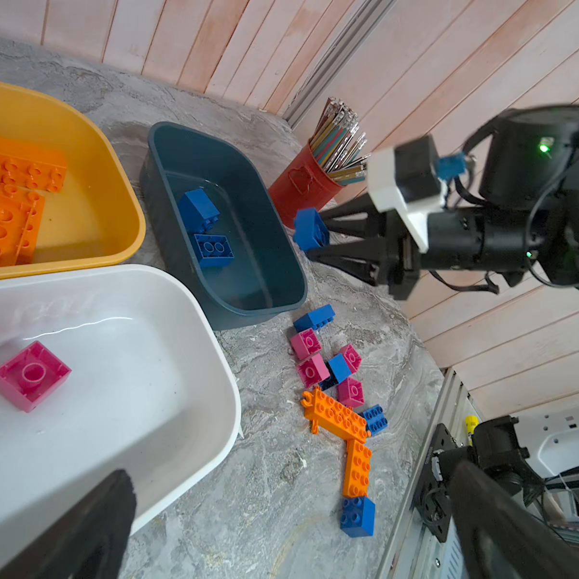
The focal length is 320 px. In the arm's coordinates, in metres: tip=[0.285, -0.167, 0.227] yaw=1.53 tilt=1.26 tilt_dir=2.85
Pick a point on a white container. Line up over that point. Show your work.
White container: at (141, 413)
Where the gripper would land: (94, 549)
Offset right in the image: about 0.006 m
Offset up in the image: about 0.090 m
Image right, in the arm's axes = (cos(yaw), sin(yaw)) = (cos(1.53), sin(1.53)) = (0.041, 0.999)
Image up, in the arm's axes = (-sin(yaw), cos(yaw)) = (-0.999, 0.041)
Move = offset right * image right + offset up * image up = 0.006 * (0.041, 0.999) + 0.090 * (-0.999, 0.041) = (-0.090, 0.010) m
Target = tip + move = (0.285, -0.167) + (-0.090, 0.010) = (0.195, -0.157) m
Length of the move = sqrt((-0.090)^2 + 0.010^2) = 0.091 m
Lined up before moving (within 0.02 m)? 0.091 >= 0.02, so no
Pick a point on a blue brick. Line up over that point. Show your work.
Blue brick: at (356, 521)
Where the gripper would land: (94, 549)
Offset right in the image: about 0.252 m
Offset up in the image: about 0.033 m
Image right, in the arm's axes = (cos(yaw), sin(yaw)) = (cos(1.53), sin(1.53)) = (0.041, 0.999)
Image up, in the arm's axes = (-sin(yaw), cos(yaw)) = (-0.999, 0.041)
Move = offset right * image right + offset up * image up = 0.252 * (0.041, 0.999) + 0.033 * (-0.999, 0.041) = (-0.023, 0.253) m
Target = tip + move = (0.285, -0.167) + (-0.023, 0.253) = (0.262, 0.086) m
Length of the move = sqrt((-0.023)^2 + 0.253^2) = 0.254 m
Lined up before moving (within 0.02 m)? 0.254 >= 0.02, so no
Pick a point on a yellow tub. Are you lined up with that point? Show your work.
Yellow tub: at (93, 227)
Where the gripper would land: (94, 549)
Offset right in the image: about -0.090 m
Offset up in the image: about 0.242 m
Image right, in the arm's axes = (cos(yaw), sin(yaw)) = (cos(1.53), sin(1.53)) = (0.041, 0.999)
Image up, in the arm's axes = (-sin(yaw), cos(yaw)) = (-0.999, 0.041)
Move = offset right * image right + offset up * image up = -0.090 * (0.041, 0.999) + 0.242 * (-0.999, 0.041) = (-0.245, -0.080) m
Target = tip + move = (0.285, -0.167) + (-0.245, -0.080) = (0.040, -0.247) m
Length of the move = sqrt((-0.245)^2 + (-0.080)^2) = 0.258 m
Lined up (within 0.02 m)? 0.258 >= 0.02, so no
